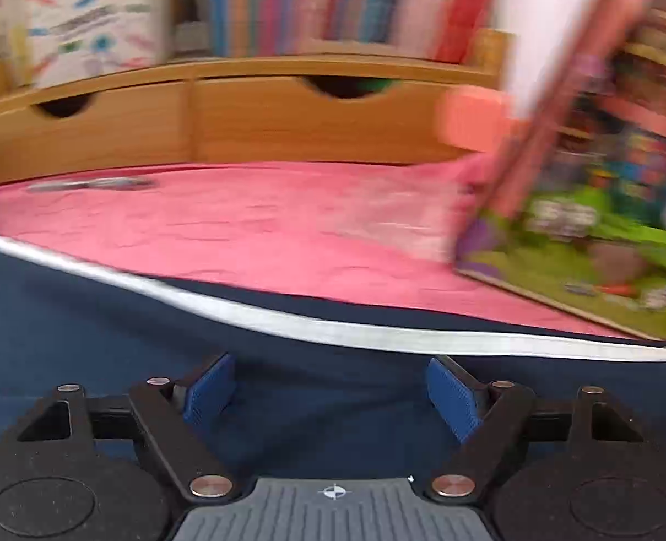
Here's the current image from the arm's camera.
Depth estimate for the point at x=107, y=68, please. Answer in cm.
It's roughly 26.6 cm from the lens.

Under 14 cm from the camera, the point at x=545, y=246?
No

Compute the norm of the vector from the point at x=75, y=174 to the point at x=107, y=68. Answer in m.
Around 0.099 m.

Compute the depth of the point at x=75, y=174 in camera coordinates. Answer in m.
The depth is 0.306 m.

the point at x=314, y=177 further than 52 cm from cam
No

